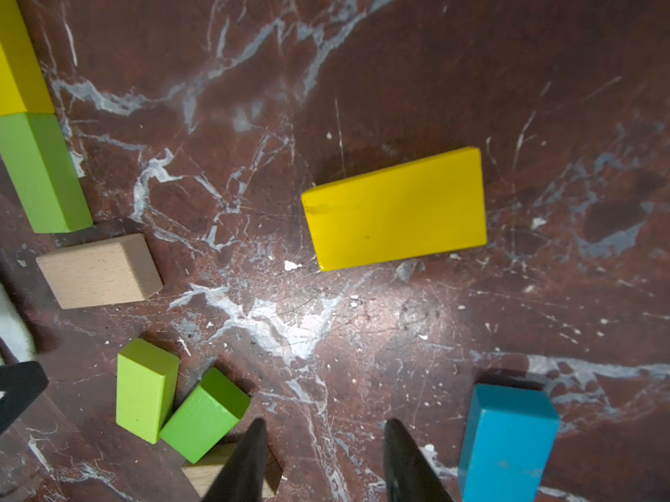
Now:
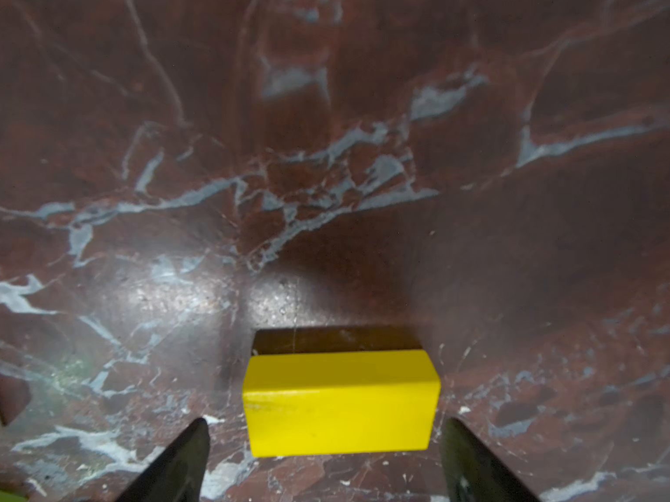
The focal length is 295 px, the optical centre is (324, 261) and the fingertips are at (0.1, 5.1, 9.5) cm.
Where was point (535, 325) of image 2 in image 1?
[598, 85]
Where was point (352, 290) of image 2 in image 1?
[384, 98]
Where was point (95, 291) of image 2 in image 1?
[202, 152]
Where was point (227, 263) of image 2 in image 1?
[281, 100]
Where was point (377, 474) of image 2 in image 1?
[455, 324]
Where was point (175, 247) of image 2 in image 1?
[245, 97]
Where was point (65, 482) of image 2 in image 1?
[200, 341]
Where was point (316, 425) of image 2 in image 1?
[369, 225]
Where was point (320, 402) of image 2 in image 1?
[367, 194]
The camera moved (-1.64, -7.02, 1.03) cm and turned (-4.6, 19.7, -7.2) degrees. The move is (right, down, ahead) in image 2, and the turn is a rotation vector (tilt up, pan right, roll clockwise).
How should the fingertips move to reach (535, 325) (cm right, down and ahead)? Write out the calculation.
Same point in image 1: (598, 85)
Lens distortion: small
Corrected for the turn = (598, 85) rotated by (4.6, -19.7, 7.2) degrees = (473, 119)
Disparity in y = 119 - 325 = -206 px
Pixels from centre = 119 - 261 = -142 px
Depth = (focal length * move down - pixels from centre * move ahead) / disparity = (295 * (-7.02) - (-142) * 1.03) / (-206) = (-2070.9 - (-146.26)) / (-206) = -1924.64 / (-206) = 9.3 cm
Right of the camera = (x - centre x) * depth / focal length = (535 - 324) * 9.3 / 295 = 6.7 cm
Down from the camera = (y - centre y) * depth / focal length = (325 - 261) * 9.3 / 295 = 2.0 cm
Offset = (right, down, depth) - fingertips = (6.7, 2.0, 9.3) - (0.1, 5.1, 9.5) = (6.6, -3.1, -0.2) cm
Between the fingers? no
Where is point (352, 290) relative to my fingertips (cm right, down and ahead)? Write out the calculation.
Same point in image 1: (384, 98)
Lens distortion: small
Corrected for the turn = (384, 98) rotated by (4.6, -19.7, 7.2) degrees = (304, 72)
Disparity in y = 72 - 290 = -218 px
Pixels from centre = 72 - 261 = -189 px
Depth = (focal length * move down - pixels from centre * move ahead) / disparity = (295 * (-7.02) - (-189) * 1.03) / (-218) = (-2070.9 - (-194.67)) / (-218) = -1876.23 / (-218) = 8.6 cm
Right of the camera = (x - centre x) * depth / focal length = (352 - 324) * 8.6 / 295 = 0.8 cm
Down from the camera = (y - centre y) * depth / focal length = (290 - 261) * 8.6 / 295 = 0.8 cm
Offset = (right, down, depth) - fingertips = (0.8, 0.8, 8.6) - (0.1, 5.1, 9.5) = (0.7, -4.3, -0.9) cm
Between the fingers? no
